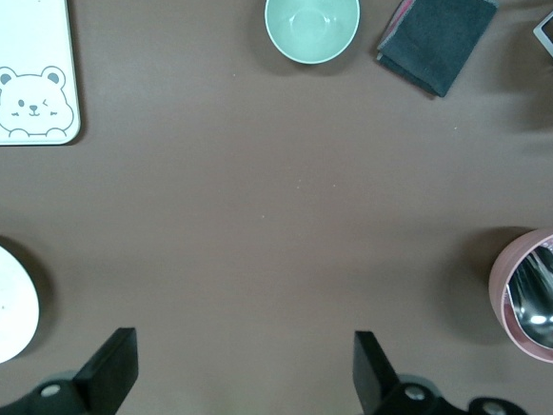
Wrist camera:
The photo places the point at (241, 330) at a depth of 0.606 meters.
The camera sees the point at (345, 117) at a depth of 0.536 meters.
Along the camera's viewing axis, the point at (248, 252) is 0.579 meters out.
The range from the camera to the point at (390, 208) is 0.564 meters.
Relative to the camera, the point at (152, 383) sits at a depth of 0.627 meters.
